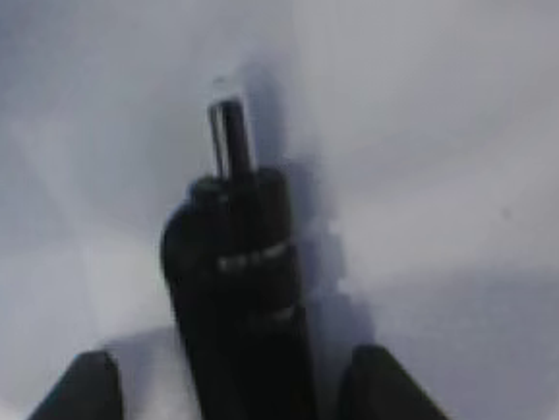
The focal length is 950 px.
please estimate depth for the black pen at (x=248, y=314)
~0.111 metres.
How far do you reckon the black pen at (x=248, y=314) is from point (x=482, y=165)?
~0.033 metres.
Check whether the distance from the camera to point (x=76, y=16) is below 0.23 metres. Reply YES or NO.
YES.
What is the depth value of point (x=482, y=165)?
~0.115 metres.
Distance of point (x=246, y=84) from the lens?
~0.113 metres.
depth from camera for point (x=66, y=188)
~0.116 metres.
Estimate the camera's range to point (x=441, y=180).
~0.116 metres.
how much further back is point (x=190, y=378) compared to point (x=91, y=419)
~0.025 metres.
